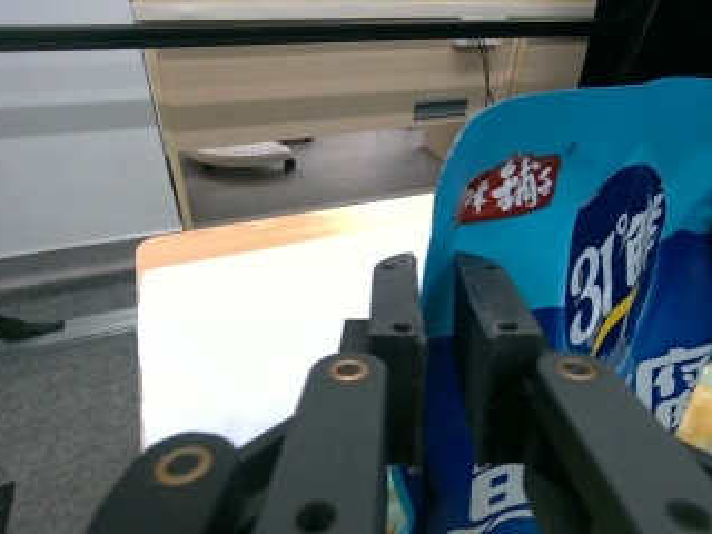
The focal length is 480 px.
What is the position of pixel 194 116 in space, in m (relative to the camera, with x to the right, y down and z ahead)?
(-0.461, -0.432, 1.414)

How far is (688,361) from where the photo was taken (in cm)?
17.3

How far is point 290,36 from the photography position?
1.072 m

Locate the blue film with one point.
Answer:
[626, 243]

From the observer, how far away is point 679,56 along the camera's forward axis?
4.564 ft

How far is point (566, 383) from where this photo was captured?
0.064 metres

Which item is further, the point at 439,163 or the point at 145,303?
the point at 439,163

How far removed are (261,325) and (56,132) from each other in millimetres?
1168

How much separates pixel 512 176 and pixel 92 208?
1528 millimetres

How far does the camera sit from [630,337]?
0.165 metres

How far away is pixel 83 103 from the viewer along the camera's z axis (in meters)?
1.263

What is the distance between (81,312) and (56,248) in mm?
236

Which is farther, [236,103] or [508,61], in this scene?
[508,61]

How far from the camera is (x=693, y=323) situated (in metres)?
0.170

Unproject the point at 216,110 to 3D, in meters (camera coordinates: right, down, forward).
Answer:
(-0.400, -0.455, 1.424)

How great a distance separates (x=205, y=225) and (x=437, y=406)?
1690 millimetres

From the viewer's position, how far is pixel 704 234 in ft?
0.533

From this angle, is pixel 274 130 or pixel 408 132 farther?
pixel 408 132
